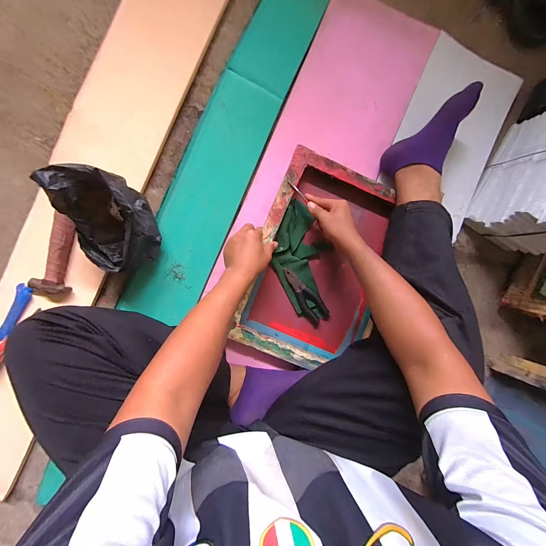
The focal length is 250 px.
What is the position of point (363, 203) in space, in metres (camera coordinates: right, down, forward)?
(0.216, -0.167, 0.607)

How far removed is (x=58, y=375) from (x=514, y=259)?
995 mm

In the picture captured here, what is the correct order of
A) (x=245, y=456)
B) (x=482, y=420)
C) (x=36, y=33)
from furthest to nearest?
1. (x=36, y=33)
2. (x=245, y=456)
3. (x=482, y=420)

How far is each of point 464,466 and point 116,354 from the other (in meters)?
0.522

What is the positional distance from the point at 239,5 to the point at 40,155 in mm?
565

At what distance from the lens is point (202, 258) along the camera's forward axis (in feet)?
1.972

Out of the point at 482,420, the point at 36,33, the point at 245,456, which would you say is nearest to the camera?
the point at 482,420

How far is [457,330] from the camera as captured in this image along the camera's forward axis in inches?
17.29

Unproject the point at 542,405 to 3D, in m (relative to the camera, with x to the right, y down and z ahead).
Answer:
(0.551, 0.272, 0.520)

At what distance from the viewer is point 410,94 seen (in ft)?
1.982

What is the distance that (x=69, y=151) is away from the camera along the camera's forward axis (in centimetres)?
54.7

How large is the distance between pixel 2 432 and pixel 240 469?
2.015ft

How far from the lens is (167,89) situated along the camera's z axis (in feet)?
1.874

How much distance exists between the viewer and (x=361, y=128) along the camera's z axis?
609 millimetres

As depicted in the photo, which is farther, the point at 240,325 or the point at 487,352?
the point at 487,352

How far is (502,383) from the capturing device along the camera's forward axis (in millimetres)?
590

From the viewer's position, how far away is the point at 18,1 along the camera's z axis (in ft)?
1.771

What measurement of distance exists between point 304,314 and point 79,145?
0.623m

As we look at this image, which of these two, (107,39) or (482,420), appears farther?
(107,39)

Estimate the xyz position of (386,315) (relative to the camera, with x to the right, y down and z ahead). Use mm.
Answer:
(189, 70, 424)

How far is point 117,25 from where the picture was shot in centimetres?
55.7

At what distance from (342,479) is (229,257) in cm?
38.9

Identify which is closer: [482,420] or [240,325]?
[482,420]
